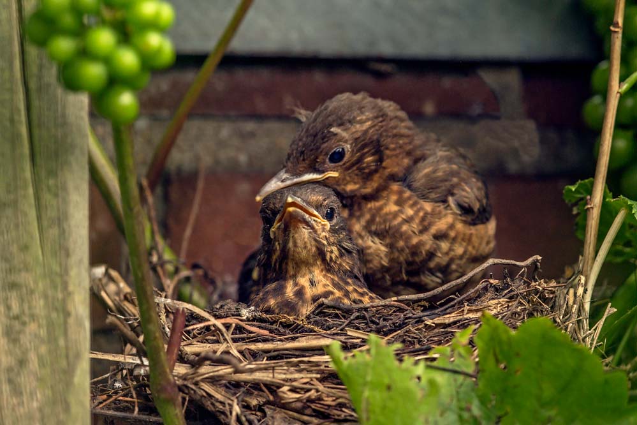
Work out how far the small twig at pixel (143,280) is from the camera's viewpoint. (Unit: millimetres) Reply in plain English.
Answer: From the viewpoint of this photo, the small twig at pixel (143,280) is 284 mm away.
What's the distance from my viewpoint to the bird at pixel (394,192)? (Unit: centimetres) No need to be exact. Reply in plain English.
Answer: The bird at pixel (394,192) is at a depth of 43 cm.
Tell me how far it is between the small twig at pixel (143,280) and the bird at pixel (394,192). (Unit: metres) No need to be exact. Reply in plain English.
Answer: Going straight from the small twig at pixel (143,280) to the bird at pixel (394,192) covers 0.17 m.
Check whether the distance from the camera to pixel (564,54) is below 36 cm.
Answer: No
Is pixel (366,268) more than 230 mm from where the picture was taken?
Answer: Yes
